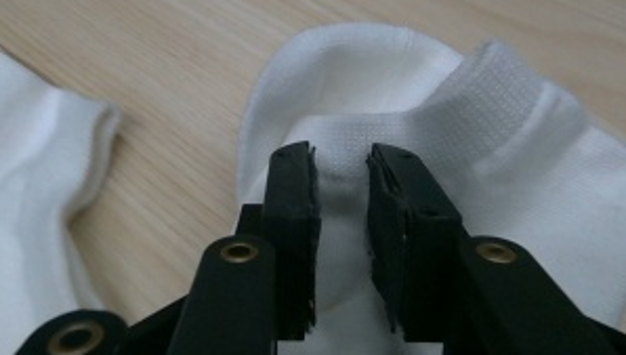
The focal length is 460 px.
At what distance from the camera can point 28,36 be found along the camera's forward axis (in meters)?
0.141

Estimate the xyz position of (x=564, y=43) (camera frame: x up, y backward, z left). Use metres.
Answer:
(0.042, -0.142, -0.078)

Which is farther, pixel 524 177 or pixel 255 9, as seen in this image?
pixel 255 9

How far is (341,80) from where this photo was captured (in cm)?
11.5

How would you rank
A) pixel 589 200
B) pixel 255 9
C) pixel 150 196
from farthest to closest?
1. pixel 255 9
2. pixel 150 196
3. pixel 589 200

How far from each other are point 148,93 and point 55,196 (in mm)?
38

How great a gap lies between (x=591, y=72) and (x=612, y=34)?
18 millimetres

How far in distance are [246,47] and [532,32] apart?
0.295ft

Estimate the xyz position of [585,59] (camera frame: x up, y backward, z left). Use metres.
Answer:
(0.036, -0.139, -0.083)

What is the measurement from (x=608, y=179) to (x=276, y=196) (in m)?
0.073

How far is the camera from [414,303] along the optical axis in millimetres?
75

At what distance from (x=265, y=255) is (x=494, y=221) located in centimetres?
5.7

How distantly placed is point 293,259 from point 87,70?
10.1 cm

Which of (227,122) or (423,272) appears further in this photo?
(227,122)

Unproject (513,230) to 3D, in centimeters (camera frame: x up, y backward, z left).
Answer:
(-1.1, -10.0, -4.3)

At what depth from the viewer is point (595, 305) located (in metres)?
0.089

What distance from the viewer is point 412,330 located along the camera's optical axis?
0.076 meters

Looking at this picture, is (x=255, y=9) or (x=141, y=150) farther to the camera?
(x=255, y=9)

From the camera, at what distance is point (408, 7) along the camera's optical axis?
0.483 ft

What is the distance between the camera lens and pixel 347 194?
98 mm

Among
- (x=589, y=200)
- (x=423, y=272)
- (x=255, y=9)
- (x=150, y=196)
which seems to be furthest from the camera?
(x=255, y=9)

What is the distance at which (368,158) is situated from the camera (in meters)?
0.097

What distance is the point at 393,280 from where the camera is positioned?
80 mm
